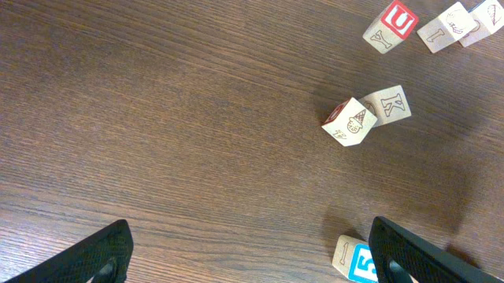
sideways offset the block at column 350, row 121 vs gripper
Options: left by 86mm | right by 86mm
right by 86mm
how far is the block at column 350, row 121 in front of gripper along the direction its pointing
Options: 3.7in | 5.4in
5.4in
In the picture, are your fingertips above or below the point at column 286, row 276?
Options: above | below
above
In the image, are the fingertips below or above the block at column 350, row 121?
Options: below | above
below
